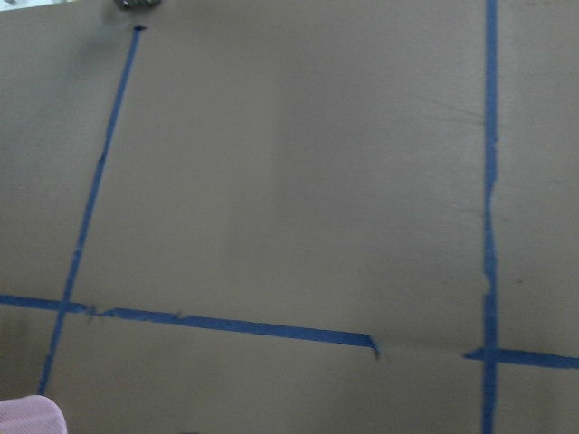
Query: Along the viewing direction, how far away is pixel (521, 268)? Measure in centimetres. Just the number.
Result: 32.7
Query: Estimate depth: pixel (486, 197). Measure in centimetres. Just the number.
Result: 35.0
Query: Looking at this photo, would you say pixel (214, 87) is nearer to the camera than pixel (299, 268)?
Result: no
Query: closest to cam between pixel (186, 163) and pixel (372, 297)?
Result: pixel (372, 297)
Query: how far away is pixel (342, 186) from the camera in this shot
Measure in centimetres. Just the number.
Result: 38.6
